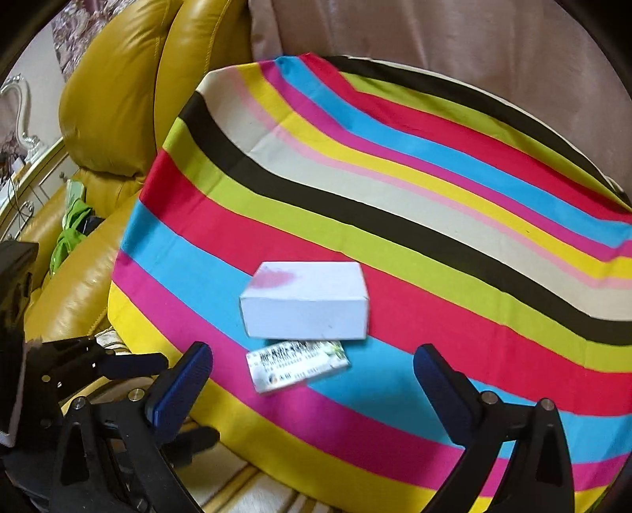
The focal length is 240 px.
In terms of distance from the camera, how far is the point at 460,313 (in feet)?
0.674

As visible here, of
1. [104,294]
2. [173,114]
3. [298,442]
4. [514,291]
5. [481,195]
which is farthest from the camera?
[481,195]

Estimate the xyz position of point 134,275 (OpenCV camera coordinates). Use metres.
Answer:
(-0.223, 0.004, 0.249)

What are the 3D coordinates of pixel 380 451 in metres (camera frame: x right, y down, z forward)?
(0.053, 0.140, 0.148)

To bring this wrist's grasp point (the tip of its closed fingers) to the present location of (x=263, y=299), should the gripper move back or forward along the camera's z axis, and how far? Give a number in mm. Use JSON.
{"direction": "forward", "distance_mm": 32}

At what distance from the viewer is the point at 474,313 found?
203mm

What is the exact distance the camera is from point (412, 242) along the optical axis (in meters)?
0.255

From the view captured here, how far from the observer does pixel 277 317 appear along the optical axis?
164mm

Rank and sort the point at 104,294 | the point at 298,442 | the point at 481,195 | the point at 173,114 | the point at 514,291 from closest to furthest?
the point at 298,442, the point at 514,291, the point at 104,294, the point at 173,114, the point at 481,195

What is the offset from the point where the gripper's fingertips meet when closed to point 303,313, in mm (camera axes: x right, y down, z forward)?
(-7, -9, 33)

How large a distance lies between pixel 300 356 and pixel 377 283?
10.5 centimetres

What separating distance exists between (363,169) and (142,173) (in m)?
0.373

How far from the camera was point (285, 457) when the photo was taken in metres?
0.150

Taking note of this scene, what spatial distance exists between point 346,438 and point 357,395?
37 mm

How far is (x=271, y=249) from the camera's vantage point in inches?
10.26

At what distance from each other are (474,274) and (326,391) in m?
0.198

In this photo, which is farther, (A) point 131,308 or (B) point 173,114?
(B) point 173,114

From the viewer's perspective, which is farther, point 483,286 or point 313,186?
point 313,186

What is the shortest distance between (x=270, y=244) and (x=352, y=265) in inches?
4.04

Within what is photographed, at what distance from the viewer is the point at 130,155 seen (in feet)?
0.963

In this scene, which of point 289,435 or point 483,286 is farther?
point 483,286

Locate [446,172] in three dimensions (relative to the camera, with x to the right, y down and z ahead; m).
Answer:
(0.219, -0.164, 0.331)

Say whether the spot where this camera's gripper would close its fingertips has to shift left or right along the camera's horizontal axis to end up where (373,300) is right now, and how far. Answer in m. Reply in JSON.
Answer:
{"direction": "right", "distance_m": 0.056}

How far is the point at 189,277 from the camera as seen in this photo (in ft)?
0.810

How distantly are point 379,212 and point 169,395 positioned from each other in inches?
10.92

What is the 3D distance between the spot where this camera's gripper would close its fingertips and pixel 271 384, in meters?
0.063

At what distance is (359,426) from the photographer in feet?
0.530
